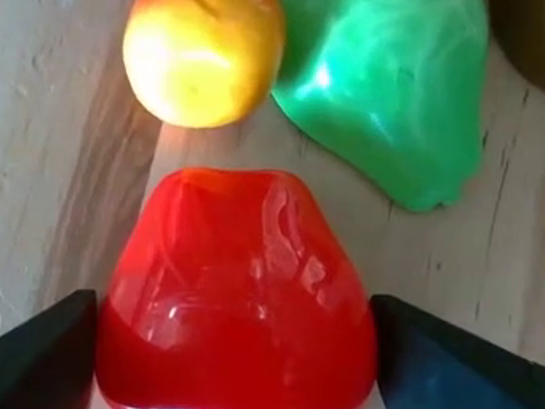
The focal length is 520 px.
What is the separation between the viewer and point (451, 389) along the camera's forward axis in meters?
0.08

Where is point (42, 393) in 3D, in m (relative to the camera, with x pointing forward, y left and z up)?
(0.069, 0.033, -0.028)

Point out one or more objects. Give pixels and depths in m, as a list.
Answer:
- glossy red fruit [234, 328]: 0.088 m
- green fruit [389, 63]: 0.105 m
- yellow-orange fruit [202, 43]: 0.094 m

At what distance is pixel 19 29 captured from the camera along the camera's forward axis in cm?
11.1

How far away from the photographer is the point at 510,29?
0.13 meters

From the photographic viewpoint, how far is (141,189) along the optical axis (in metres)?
0.11

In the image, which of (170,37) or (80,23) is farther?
(80,23)

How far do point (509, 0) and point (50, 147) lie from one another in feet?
0.36

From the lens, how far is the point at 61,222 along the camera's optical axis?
0.347 feet

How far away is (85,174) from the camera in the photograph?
109 mm

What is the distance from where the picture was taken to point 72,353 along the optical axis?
0.271 ft

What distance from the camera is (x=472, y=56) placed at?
0.11 m

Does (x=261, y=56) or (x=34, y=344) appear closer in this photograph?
(x=34, y=344)

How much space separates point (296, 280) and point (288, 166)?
3.4cm

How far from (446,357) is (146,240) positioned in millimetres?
54

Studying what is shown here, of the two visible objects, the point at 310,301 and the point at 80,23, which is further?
the point at 80,23

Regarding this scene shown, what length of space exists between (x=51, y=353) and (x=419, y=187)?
0.266 feet

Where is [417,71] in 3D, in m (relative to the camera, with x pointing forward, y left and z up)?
(0.106, -0.027, 0.025)
